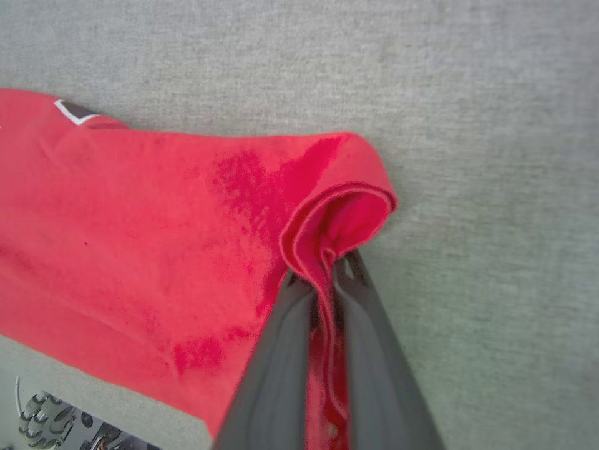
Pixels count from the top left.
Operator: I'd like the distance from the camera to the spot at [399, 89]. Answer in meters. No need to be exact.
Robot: 0.10
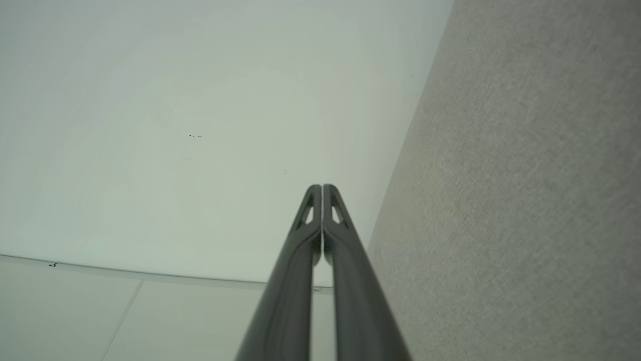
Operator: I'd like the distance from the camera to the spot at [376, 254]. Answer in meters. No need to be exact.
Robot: 0.50
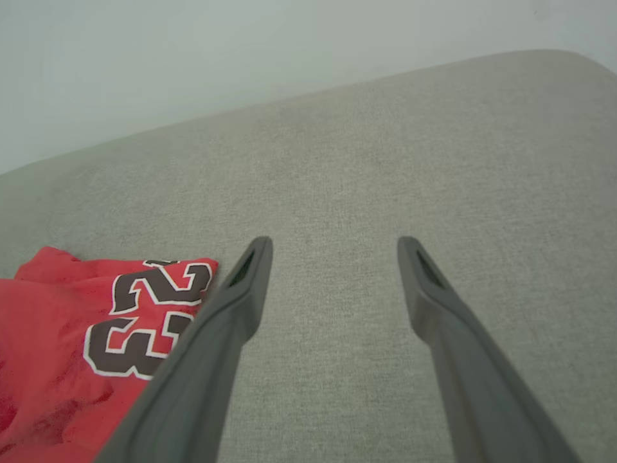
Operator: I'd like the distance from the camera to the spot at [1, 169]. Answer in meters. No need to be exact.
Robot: 0.87
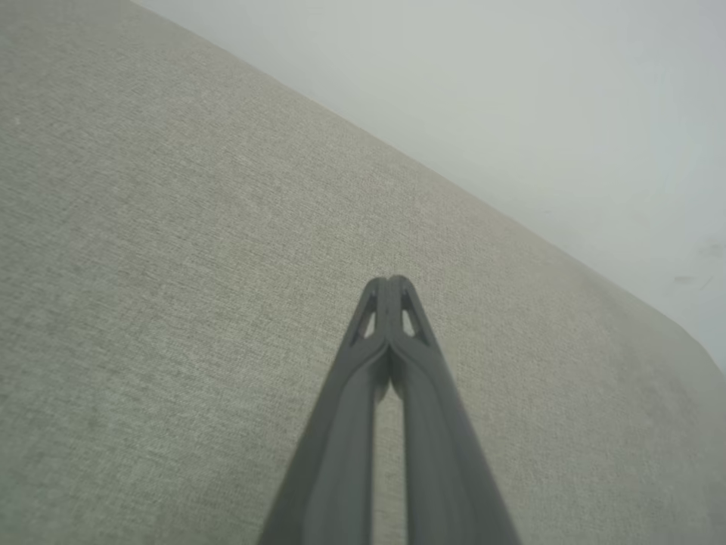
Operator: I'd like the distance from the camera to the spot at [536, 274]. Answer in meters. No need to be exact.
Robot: 0.39
